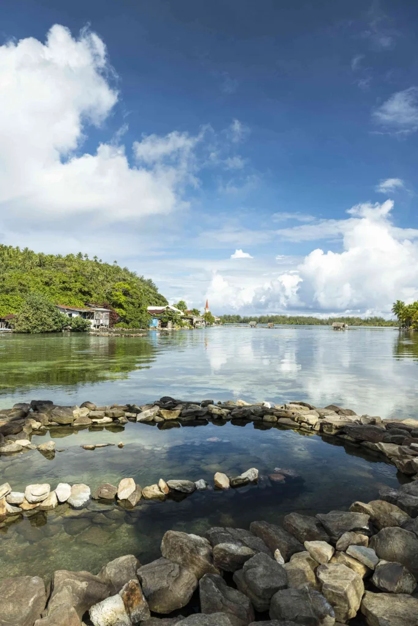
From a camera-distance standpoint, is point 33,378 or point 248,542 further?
point 33,378

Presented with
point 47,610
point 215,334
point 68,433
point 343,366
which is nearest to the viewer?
point 47,610

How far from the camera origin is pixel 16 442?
7676 millimetres

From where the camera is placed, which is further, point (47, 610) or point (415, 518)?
point (415, 518)

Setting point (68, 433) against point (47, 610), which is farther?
point (68, 433)

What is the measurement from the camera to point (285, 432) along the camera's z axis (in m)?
9.30

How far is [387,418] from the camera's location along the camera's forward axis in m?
10.2

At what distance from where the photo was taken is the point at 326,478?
21.4 ft

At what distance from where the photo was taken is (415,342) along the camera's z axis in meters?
49.6

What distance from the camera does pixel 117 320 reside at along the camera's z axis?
228ft

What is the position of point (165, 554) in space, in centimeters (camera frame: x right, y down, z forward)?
(-49, 273, 408)

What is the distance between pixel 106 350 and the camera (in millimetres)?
30750

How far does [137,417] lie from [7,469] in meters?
3.76

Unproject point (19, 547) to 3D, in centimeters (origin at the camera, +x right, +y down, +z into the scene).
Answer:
(-231, 286, 441)

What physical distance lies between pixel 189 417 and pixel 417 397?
29.4 ft

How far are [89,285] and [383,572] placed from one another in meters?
74.5

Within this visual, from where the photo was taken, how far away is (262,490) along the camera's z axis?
5922mm

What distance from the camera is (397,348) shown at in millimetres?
39094

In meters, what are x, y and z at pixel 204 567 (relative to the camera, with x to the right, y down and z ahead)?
(-0.05, 2.72, 3.85)

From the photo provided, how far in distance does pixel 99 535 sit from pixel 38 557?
28.6 inches

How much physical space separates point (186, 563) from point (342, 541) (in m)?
1.79

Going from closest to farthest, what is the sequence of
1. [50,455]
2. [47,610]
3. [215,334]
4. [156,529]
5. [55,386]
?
[47,610] < [156,529] < [50,455] < [55,386] < [215,334]

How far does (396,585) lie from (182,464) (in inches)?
169
